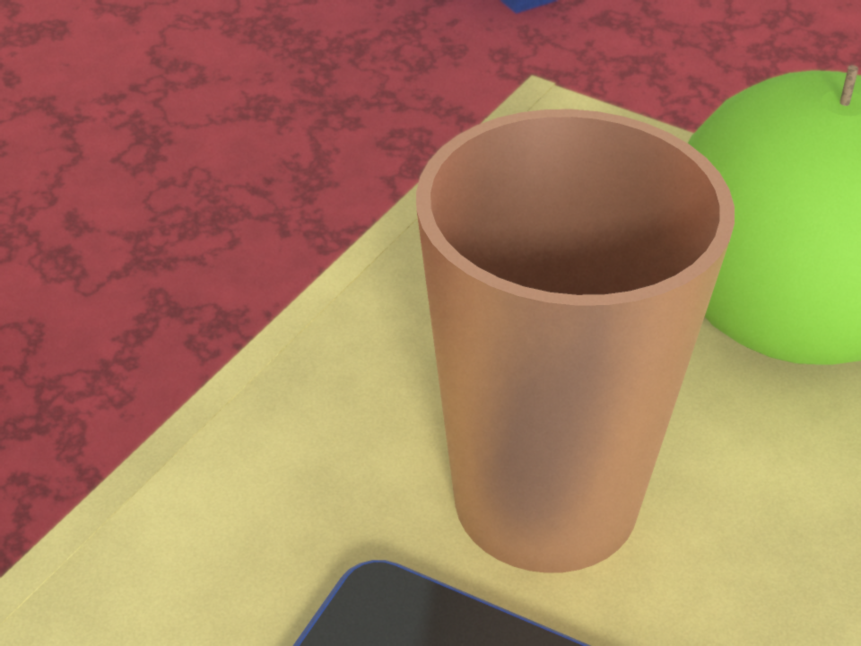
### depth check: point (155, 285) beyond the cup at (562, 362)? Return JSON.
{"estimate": true}

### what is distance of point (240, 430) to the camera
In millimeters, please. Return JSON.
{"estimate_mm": 379}

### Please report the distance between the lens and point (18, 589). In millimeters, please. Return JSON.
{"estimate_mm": 340}

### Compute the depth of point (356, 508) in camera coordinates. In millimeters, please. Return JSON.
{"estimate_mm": 360}

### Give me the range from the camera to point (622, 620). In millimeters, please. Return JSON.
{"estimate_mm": 336}

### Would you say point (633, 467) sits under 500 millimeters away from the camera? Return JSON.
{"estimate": true}

